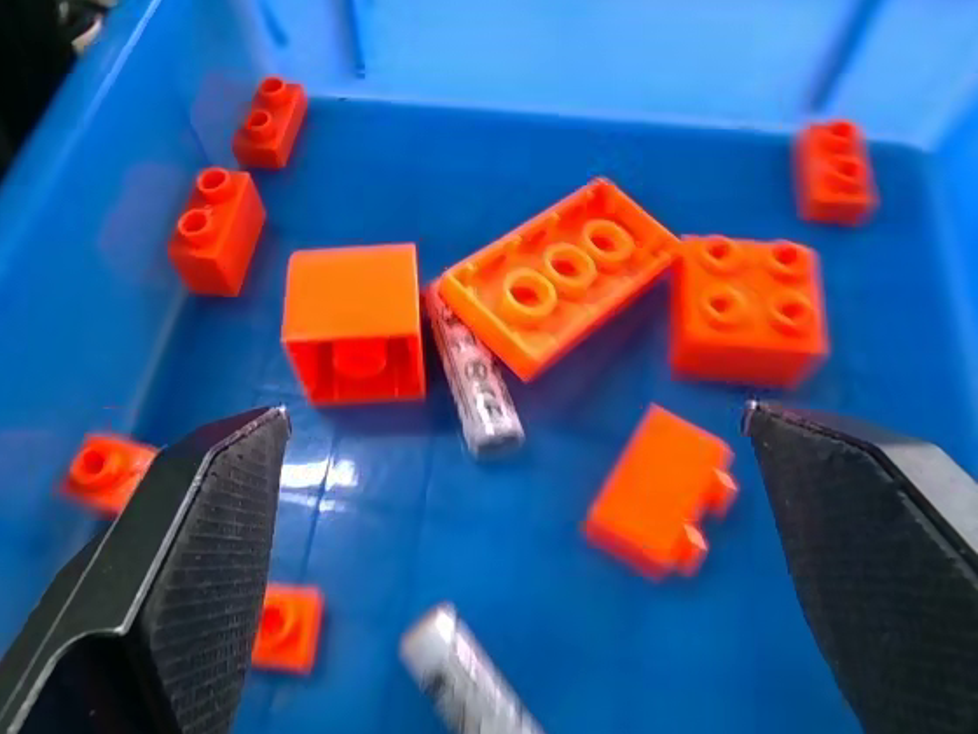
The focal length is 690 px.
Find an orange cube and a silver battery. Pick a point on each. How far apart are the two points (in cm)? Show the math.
Orange cube: at (351, 303), depth ≈ 16.8 cm
Silver battery: at (486, 411), depth ≈ 17.0 cm
Gap across the image ≈ 4.2 cm
Depth gap = 17.0 − 16.8 = 0.2 cm
Total distance = √(gap across the image² + depth gap²) = √(4.2² + 0.2²) = 4.2 cm
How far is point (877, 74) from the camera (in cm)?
20.0
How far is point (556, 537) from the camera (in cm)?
16.5
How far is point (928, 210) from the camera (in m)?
0.201
